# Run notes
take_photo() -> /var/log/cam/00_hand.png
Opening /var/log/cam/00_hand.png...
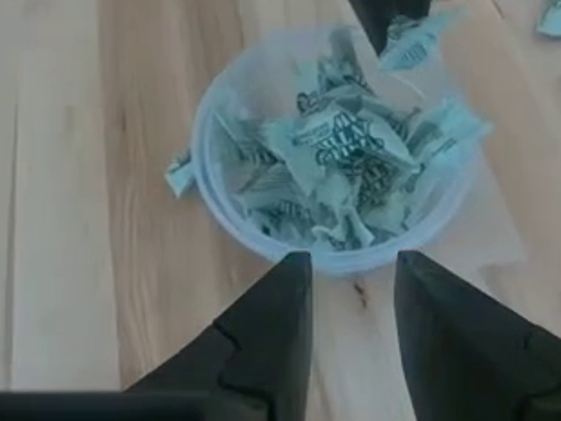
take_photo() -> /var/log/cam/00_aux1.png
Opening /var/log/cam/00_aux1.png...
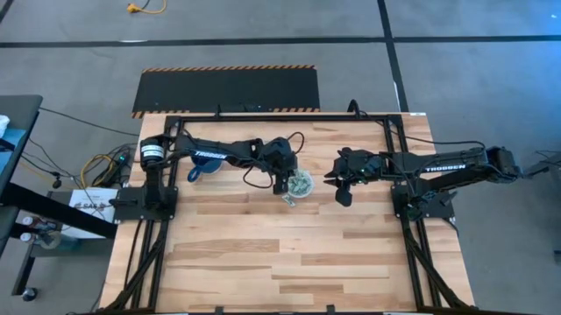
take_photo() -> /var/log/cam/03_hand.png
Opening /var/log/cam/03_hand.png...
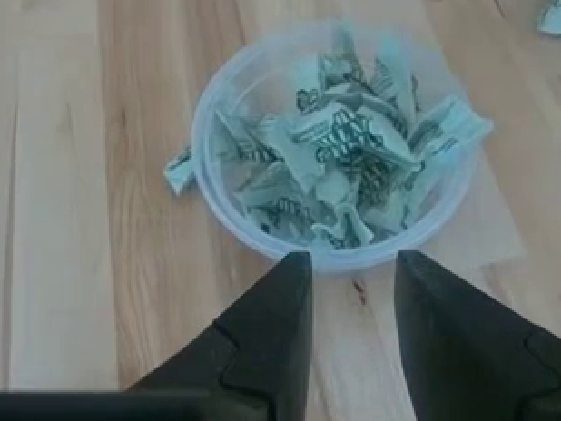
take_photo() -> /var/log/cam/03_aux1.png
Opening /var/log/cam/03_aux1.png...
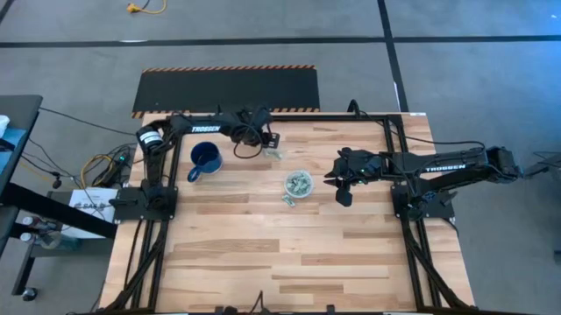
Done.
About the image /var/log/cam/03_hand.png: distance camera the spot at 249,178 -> Around 8.9 inches.
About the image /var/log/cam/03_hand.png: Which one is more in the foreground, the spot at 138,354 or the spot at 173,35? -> Looks like the spot at 138,354.
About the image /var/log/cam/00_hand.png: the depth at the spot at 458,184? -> 8.1 inches or so.
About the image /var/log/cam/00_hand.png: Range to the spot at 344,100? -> 8.1 inches.
